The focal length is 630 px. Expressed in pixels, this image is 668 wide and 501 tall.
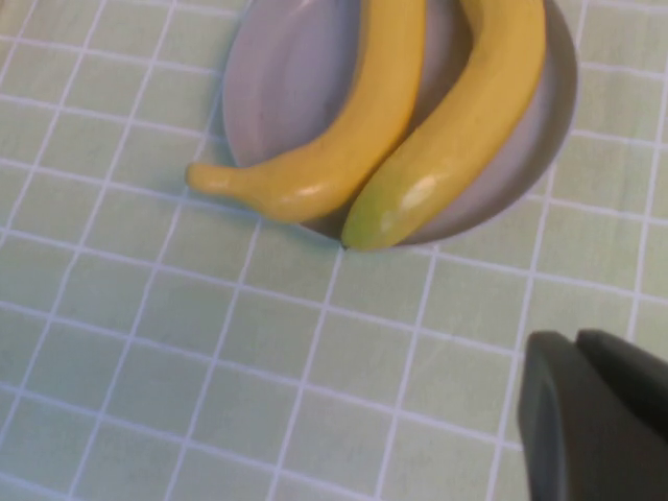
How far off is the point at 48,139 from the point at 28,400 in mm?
160

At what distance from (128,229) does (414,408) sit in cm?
19.3

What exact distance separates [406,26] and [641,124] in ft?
0.442

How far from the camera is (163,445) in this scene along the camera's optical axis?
331mm

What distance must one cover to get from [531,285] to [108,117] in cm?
27.1

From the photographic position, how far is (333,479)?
31.2 centimetres

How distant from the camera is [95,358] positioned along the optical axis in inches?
13.81

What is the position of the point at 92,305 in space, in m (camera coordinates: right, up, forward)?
(-0.136, -0.023, 0.360)

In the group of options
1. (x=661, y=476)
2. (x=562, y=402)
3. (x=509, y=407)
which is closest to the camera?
(x=661, y=476)

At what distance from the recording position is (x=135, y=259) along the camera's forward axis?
365 millimetres

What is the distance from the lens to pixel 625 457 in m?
0.074

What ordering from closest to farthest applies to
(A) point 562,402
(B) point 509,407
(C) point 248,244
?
(A) point 562,402, (B) point 509,407, (C) point 248,244

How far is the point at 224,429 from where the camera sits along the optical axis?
328 mm

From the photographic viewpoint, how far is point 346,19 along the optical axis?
15.08 inches

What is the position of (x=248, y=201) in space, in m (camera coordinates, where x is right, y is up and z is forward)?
(-0.043, 0.032, 0.324)

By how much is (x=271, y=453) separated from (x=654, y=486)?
27.1 cm

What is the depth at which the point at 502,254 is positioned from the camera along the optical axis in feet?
1.085

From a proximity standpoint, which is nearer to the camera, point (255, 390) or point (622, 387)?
point (622, 387)

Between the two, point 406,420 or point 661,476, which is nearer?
point 661,476

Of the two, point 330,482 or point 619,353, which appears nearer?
point 619,353

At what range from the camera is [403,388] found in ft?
1.047

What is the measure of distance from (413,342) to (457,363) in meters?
0.024

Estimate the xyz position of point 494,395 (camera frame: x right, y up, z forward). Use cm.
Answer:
(7.9, -6.4, 31.1)
